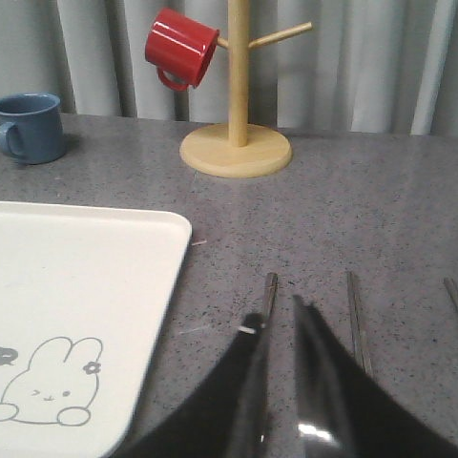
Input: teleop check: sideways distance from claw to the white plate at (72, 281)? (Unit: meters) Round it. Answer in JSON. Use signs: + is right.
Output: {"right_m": -0.18}
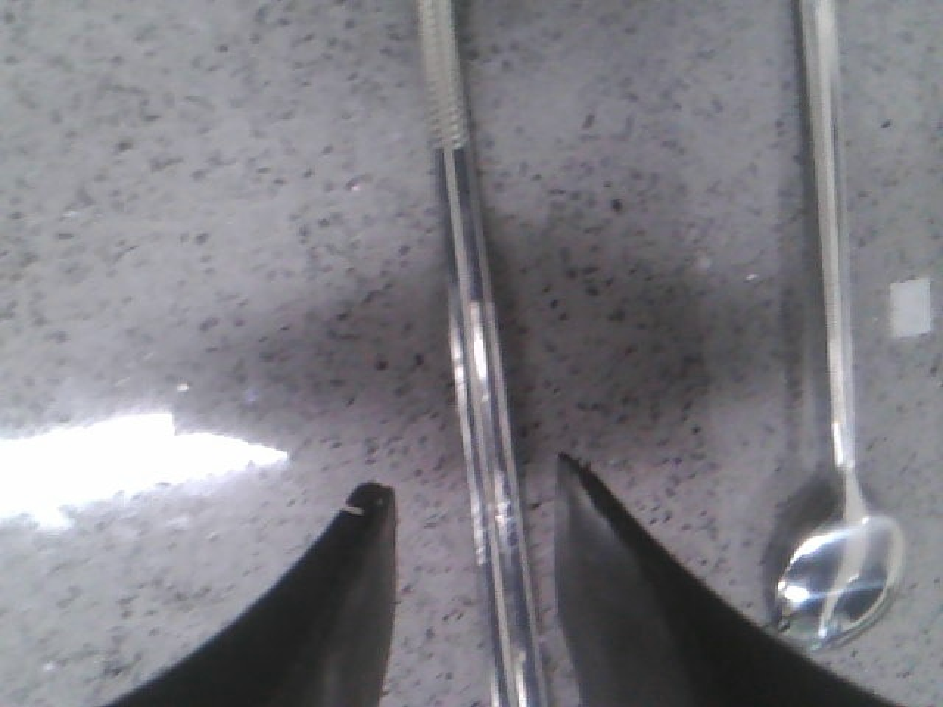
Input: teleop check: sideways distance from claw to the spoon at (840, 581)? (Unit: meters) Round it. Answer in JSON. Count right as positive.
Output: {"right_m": 0.09}
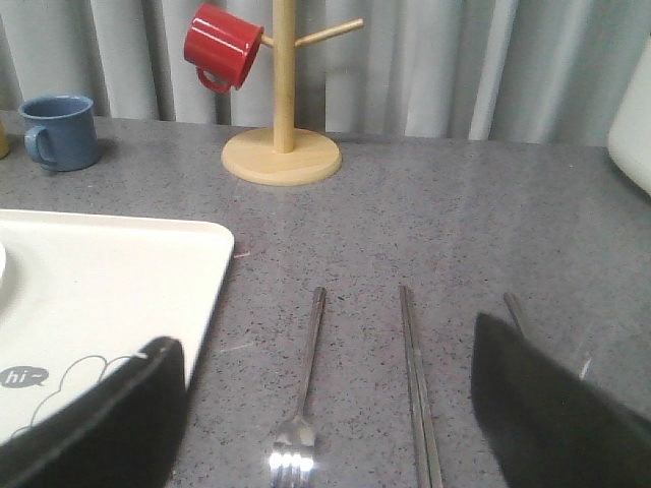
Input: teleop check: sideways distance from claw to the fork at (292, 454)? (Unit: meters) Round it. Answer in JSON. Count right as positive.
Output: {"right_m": -0.02}
